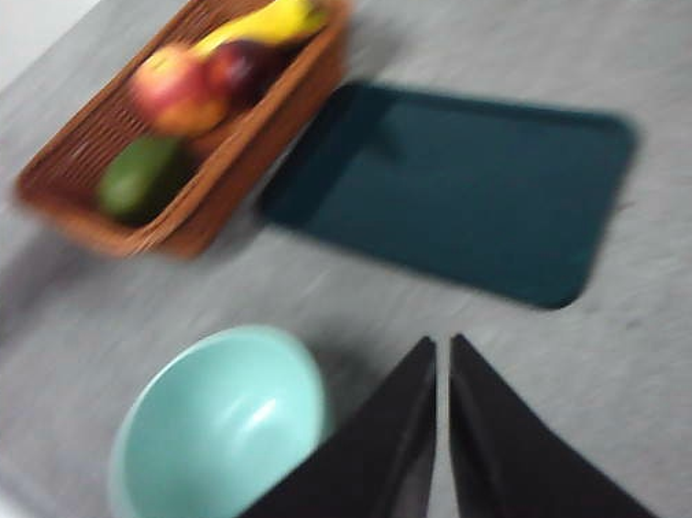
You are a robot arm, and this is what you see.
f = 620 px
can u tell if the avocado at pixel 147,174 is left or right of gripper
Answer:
left
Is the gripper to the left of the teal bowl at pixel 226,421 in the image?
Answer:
no
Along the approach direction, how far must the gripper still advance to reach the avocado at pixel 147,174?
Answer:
approximately 34.3 centimetres
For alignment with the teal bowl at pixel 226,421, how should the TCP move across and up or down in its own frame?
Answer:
13.1 centimetres to the left, then 18.8 centimetres down
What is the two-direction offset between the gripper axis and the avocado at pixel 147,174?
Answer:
22.1 centimetres to the left, then 7.4 centimetres down
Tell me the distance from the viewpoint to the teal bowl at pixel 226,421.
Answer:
approximately 38.1 centimetres
